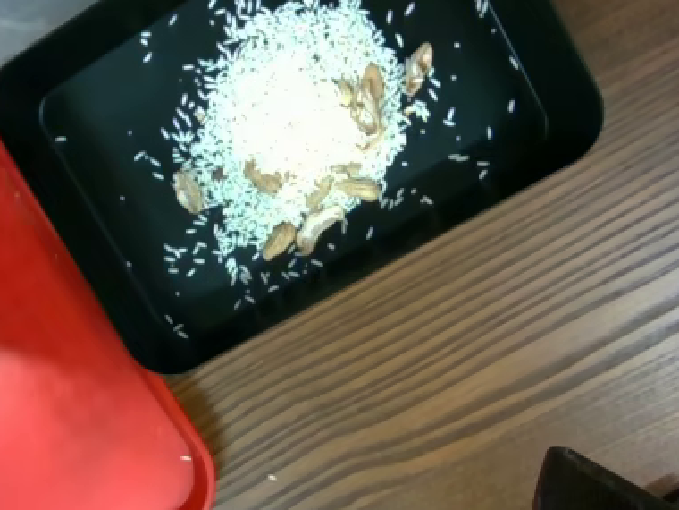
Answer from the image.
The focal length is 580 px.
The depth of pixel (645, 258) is 13.9 in.
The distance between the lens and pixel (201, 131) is 12.7 in.
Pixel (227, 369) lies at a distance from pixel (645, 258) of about 9.8 in.
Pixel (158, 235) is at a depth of 13.0 in.
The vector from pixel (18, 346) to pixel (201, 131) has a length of 6.8 in.
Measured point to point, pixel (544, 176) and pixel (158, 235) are 8.4 in apart.
